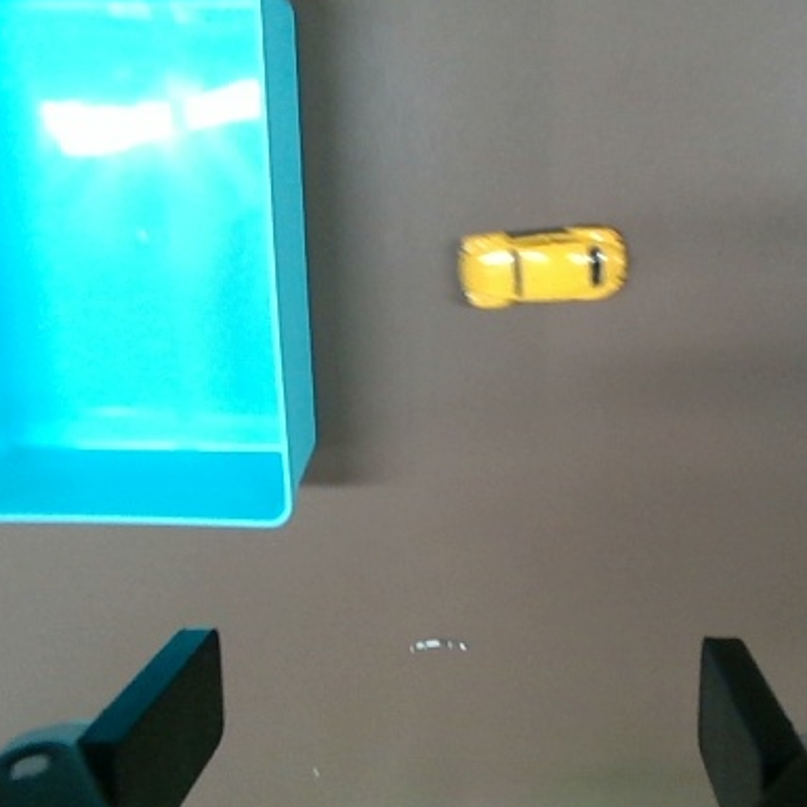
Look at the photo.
If air were blown at the car from the photo's middle outward, which way would the car be pushed, left or right? right
A person stands in front of the camera, facing it. Which of their hands, left or right, is nearer to the car? left
